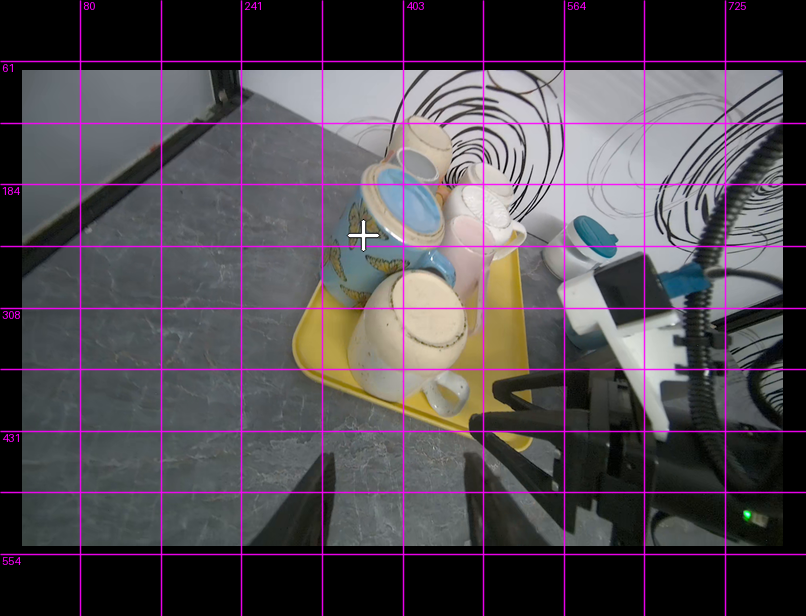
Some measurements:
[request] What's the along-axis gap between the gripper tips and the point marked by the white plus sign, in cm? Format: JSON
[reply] {"estimate_cm": 15.6}
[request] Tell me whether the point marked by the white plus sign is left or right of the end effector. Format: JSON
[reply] {"estimate": "left"}
